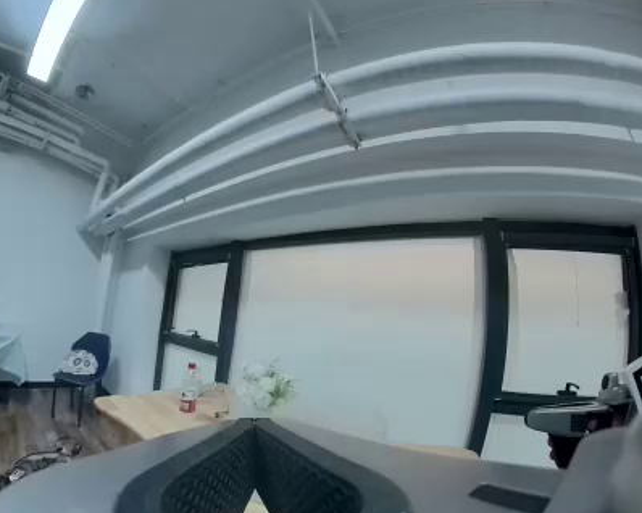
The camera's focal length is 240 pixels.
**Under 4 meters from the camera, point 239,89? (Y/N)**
Y

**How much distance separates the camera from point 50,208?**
roughly 1583 millimeters

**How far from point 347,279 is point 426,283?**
roughly 445 millimeters

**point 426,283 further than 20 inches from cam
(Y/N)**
Y

